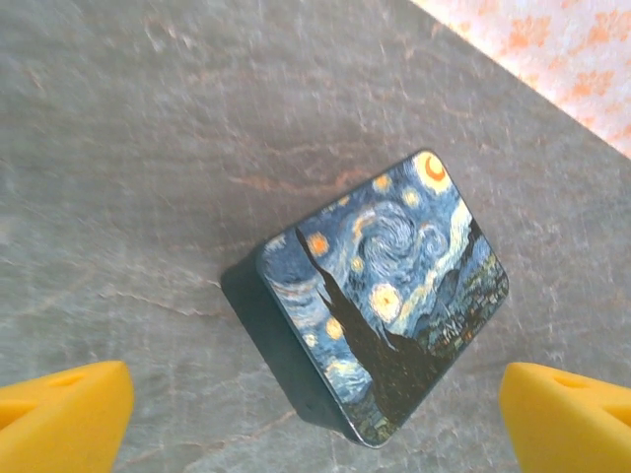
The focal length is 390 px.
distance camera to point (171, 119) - 28 cm
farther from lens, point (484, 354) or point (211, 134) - point (484, 354)
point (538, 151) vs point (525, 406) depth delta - 43 cm
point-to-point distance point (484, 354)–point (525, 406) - 31 cm
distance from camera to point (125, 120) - 26 cm
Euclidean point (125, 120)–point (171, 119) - 3 cm
